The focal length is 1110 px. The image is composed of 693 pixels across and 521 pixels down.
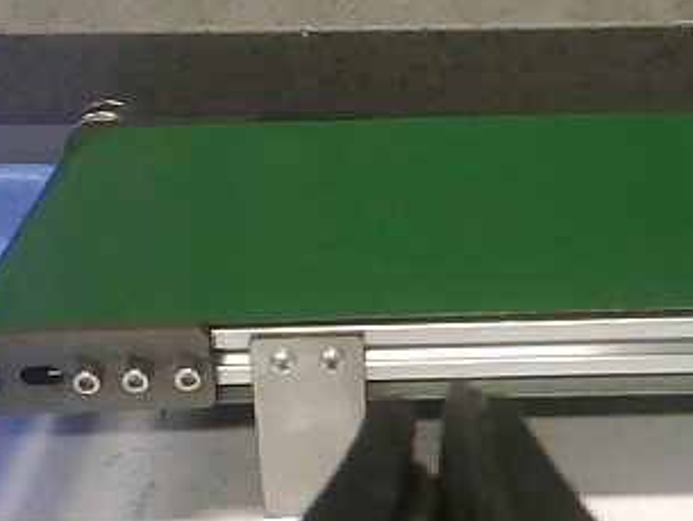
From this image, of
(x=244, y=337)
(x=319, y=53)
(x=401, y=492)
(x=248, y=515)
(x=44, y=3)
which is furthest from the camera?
(x=44, y=3)

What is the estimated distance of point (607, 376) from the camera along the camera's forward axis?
33.6 cm

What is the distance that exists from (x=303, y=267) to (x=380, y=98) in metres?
0.164

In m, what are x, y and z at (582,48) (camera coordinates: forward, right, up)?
(0.486, 0.105, 0.094)

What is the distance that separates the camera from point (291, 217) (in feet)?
1.281

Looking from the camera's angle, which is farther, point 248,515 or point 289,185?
point 289,185

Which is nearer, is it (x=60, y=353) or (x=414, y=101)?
(x=60, y=353)

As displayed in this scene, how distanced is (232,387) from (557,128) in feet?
0.591

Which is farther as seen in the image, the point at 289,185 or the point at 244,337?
the point at 289,185

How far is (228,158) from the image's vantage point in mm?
432

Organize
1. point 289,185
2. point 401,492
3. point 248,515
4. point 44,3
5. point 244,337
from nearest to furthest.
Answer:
point 401,492 → point 244,337 → point 248,515 → point 289,185 → point 44,3

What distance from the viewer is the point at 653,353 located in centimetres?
33.2

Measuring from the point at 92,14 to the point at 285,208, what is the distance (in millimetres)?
176

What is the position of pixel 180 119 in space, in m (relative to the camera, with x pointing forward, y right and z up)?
(0.467, -0.068, 0.058)

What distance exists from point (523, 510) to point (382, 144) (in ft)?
1.169

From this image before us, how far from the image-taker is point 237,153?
436mm

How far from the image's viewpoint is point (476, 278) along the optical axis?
0.348 metres

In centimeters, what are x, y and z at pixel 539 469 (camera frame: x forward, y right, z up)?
(9.6, 1.7, -1.8)

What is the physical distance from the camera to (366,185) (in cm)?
40.8

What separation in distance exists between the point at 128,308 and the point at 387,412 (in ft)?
0.786

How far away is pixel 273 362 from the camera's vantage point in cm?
33.3

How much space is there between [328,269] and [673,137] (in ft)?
0.525

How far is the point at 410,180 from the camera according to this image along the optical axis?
16.15 inches
